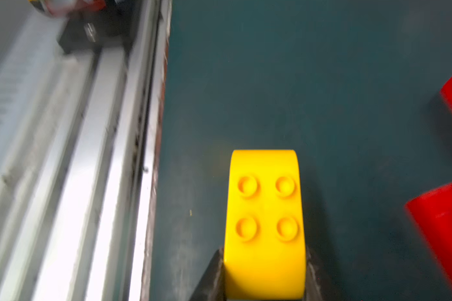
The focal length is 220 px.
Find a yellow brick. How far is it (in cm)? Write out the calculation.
Location: (263, 243)
Edges: (226, 225), (303, 225)
Size in the image = 303 − 226 = 77 px
Physical size ≈ 3.1 cm
Distance from the camera = focal length × physical size / size in the image = 220 × 3.1 / 77 = 8.9 cm
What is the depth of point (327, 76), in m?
0.210
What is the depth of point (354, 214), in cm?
14.8
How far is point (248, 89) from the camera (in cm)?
19.8
